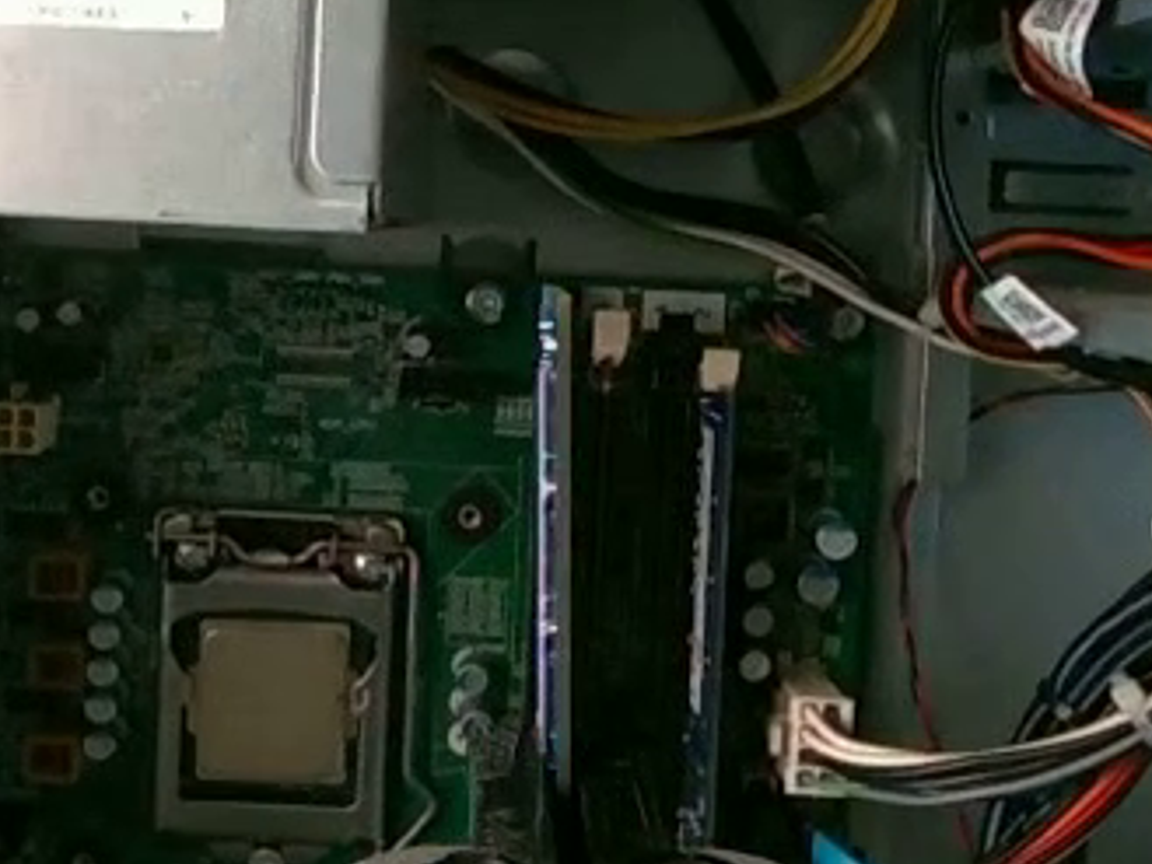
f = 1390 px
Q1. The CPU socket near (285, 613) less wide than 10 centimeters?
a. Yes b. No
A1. a.

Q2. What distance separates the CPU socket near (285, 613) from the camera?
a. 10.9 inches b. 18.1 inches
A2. a.

